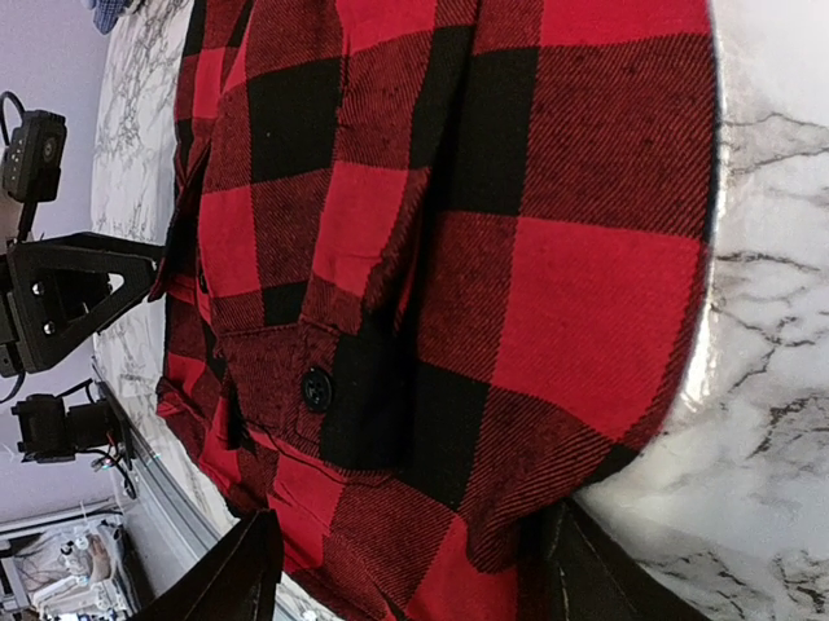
> Please estimate how far the plaid cloth at (444, 199) lies ahead of the gripper tips along its pointing axis. I need it in inches. Answer in JSON.
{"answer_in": 1.7}
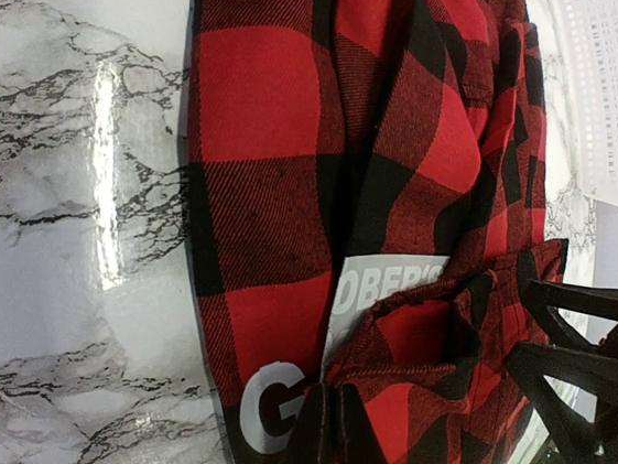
> Please estimate how far the plaid cloth at (366, 105) lies ahead of the gripper tips along its pointing axis. I need it in inches. Answer in JSON.
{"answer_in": 2.4}
